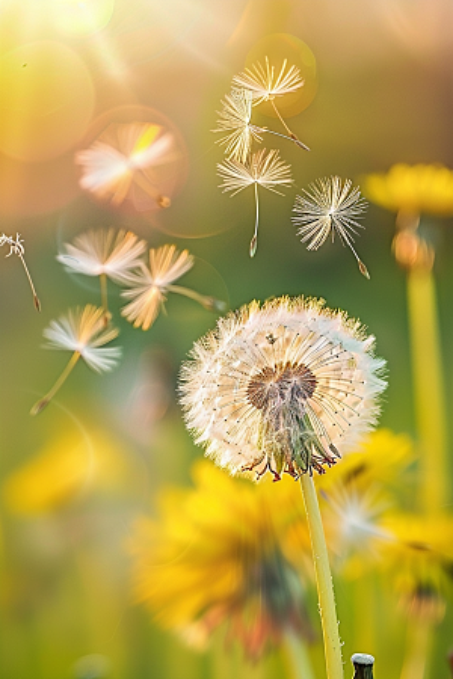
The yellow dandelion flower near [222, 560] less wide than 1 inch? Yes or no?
No.
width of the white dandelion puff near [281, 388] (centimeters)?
4.0 centimeters.
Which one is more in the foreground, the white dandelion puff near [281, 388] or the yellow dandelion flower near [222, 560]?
The white dandelion puff.
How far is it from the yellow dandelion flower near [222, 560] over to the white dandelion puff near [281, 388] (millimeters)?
54 millimeters.
